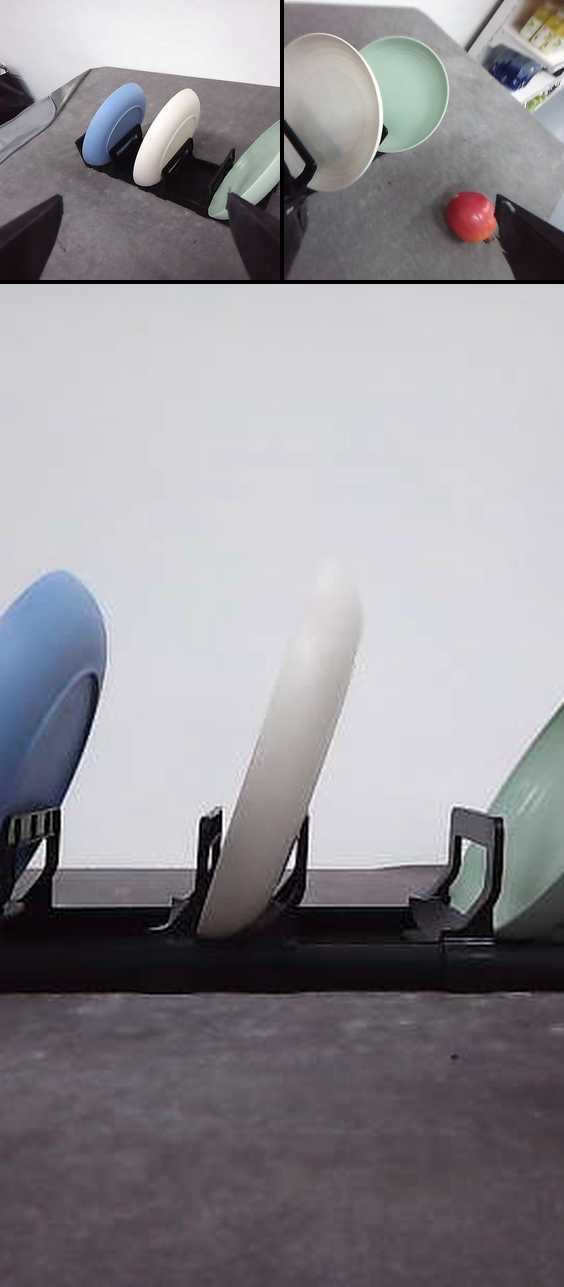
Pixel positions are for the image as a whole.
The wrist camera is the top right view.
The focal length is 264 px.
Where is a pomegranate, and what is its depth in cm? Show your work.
Location: (471, 215)
Edge pixels: (470, 242), (472, 191)
Size in the image = √((472 − 470)² + (242 − 191)²) = 51 px
Actual size ≈ 8.8 cm
Distance from the camera = focal length × actual size ÷ size in the image = 264 × 8.8 ÷ 51 = 45.6 cm
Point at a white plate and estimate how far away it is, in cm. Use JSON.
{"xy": [324, 110], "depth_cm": 39.6}
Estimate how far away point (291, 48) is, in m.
0.39
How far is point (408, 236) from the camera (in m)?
0.45
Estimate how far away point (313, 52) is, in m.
0.38
